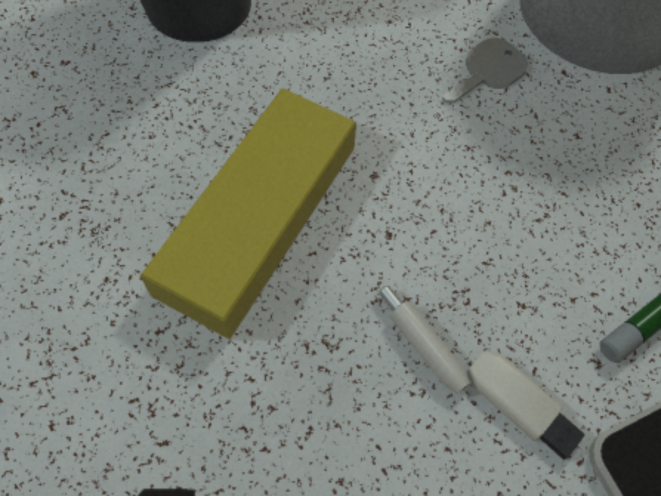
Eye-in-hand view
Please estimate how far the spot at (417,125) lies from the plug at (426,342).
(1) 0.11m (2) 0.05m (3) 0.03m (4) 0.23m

(1)

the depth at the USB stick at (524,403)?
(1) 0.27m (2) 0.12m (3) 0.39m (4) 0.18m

(1)

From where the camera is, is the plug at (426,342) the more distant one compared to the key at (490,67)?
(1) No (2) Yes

(1)

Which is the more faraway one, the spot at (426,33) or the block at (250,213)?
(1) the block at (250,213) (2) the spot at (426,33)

(2)

